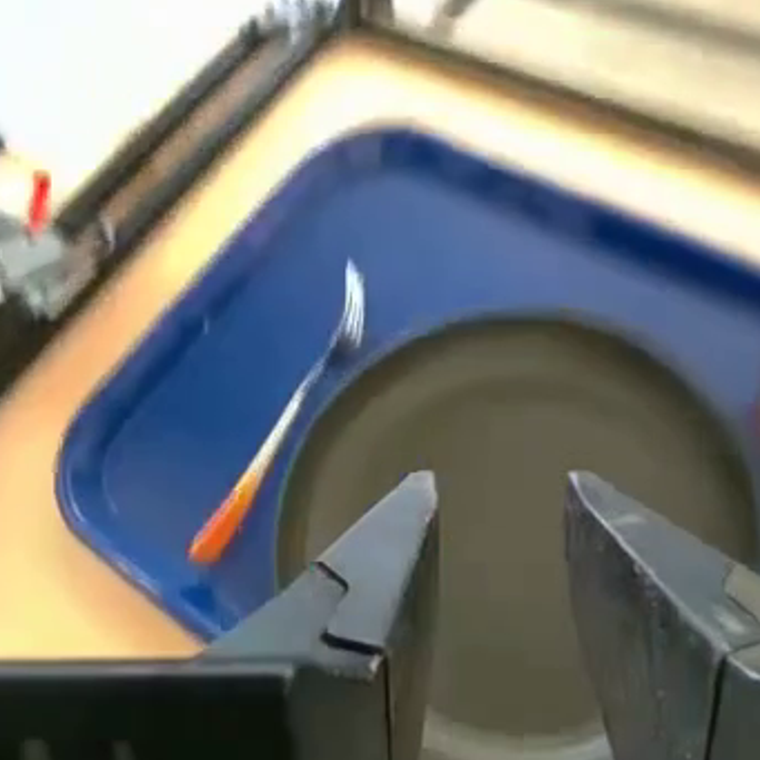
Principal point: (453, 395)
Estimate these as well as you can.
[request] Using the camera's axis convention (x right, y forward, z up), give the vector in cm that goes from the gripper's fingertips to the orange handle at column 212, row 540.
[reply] (-15.4, 32.7, -7.1)
